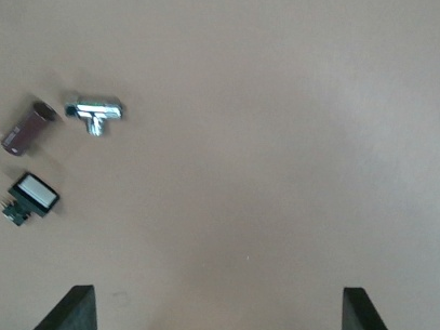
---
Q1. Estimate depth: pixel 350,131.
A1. 48.6 centimeters.

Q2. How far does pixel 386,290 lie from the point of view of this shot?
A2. 58.1 centimeters.

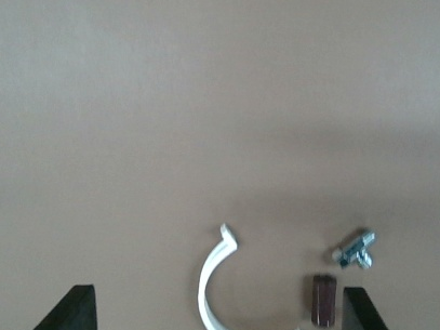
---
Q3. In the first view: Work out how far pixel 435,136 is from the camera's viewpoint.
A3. 48.8 centimeters.

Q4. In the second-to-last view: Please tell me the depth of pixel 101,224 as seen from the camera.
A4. 54.1 centimeters.

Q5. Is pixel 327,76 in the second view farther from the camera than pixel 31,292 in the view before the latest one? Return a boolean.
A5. False

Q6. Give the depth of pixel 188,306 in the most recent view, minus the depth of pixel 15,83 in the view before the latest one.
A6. 7.8 centimeters.

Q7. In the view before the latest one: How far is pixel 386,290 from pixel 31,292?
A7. 48.8 centimeters.

